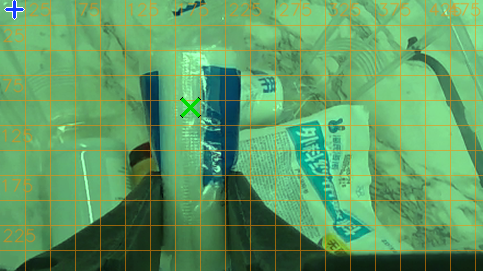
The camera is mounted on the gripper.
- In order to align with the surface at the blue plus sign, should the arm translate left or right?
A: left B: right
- A
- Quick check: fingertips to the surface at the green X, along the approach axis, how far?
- 1.0 cm
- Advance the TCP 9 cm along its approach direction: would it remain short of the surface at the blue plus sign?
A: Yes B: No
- B
